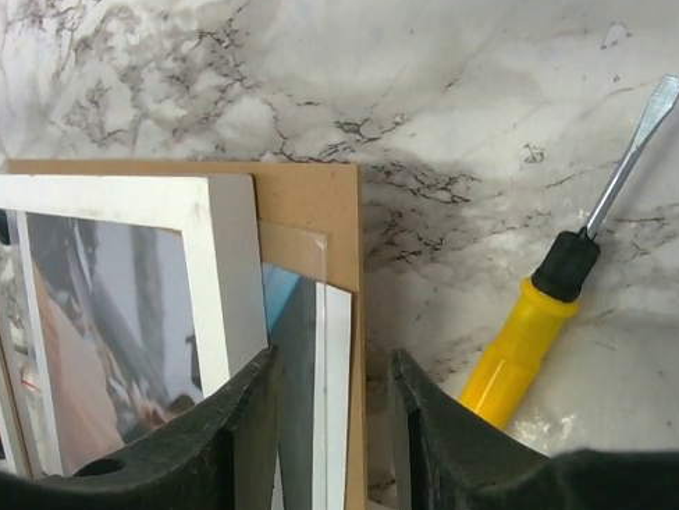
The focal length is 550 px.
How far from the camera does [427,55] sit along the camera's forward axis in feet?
0.670

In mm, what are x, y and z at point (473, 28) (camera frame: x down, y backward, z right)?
(-78, -191, 46)

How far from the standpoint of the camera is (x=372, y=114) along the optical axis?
22.3 centimetres

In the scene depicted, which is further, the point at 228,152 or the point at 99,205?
the point at 228,152

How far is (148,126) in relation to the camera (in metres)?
0.335

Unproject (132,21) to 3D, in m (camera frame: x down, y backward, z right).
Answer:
(-0.139, -0.337, -0.124)

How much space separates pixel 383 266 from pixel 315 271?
4.1 cm

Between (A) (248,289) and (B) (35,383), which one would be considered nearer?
(A) (248,289)

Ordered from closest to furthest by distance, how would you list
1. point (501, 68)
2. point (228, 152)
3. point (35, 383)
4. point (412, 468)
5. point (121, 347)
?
point (412, 468) < point (501, 68) < point (228, 152) < point (121, 347) < point (35, 383)

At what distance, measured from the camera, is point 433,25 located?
0.201 metres

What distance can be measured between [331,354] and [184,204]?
0.251 feet

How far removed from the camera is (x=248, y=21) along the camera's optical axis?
268mm

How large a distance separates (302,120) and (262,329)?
0.318ft

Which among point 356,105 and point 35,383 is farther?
point 35,383

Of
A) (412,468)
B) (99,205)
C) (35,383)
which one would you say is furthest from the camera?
(35,383)

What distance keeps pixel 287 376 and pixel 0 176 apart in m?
0.227

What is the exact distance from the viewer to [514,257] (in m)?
0.187

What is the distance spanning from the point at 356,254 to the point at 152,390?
0.173m

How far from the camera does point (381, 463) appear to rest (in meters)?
0.234

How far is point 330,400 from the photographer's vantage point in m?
0.200

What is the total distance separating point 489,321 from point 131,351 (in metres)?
0.202

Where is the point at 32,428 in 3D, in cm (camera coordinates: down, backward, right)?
(14.7, -45.7, -26.0)

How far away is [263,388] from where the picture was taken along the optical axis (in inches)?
4.54
